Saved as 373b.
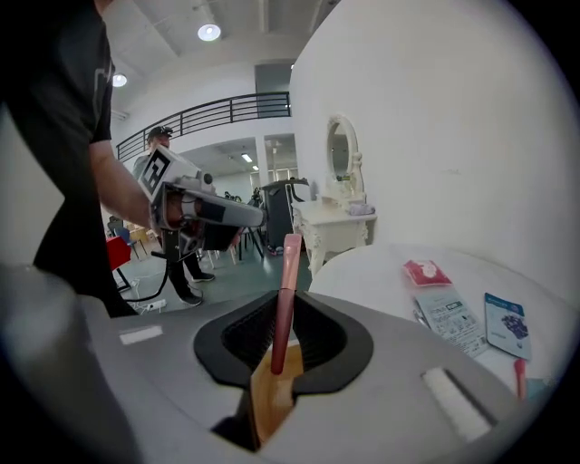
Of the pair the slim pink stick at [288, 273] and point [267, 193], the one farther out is point [267, 193].
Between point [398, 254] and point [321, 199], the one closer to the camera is point [398, 254].
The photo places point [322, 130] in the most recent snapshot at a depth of 141 cm.
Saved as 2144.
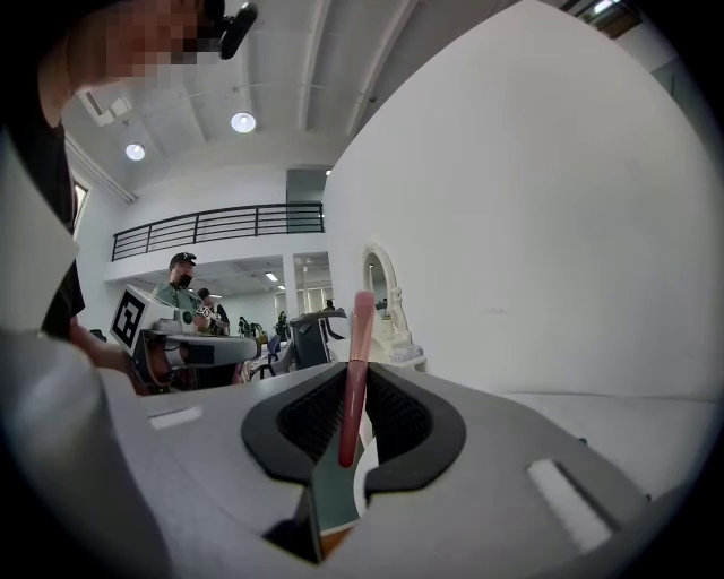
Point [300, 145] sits 389 cm from the camera.
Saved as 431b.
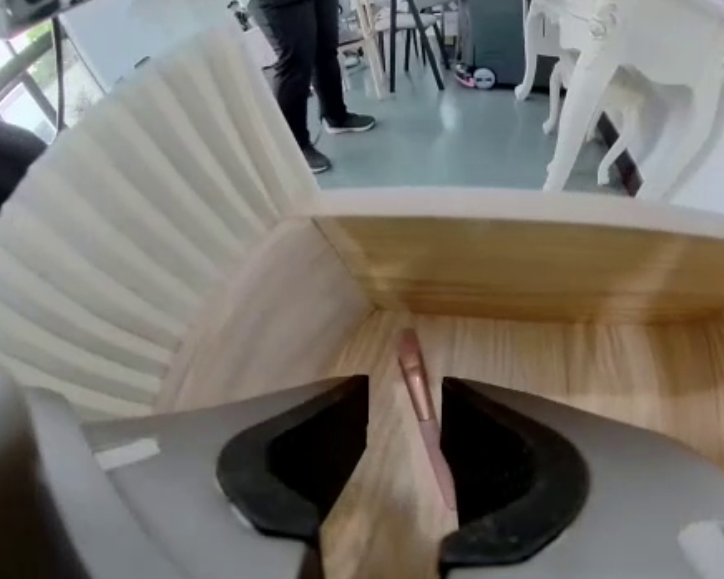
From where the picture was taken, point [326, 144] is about 128 cm away.
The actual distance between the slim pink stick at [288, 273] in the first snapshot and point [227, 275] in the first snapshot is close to 180 cm.
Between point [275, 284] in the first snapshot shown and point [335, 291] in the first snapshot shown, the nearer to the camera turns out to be point [335, 291] in the first snapshot shown.
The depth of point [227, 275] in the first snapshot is 162 cm.
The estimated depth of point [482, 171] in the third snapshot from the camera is 88 cm.
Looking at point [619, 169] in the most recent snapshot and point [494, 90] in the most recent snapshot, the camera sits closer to point [619, 169] in the most recent snapshot.
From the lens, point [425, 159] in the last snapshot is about 100 cm away.
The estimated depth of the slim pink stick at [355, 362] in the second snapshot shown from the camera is 10 cm.
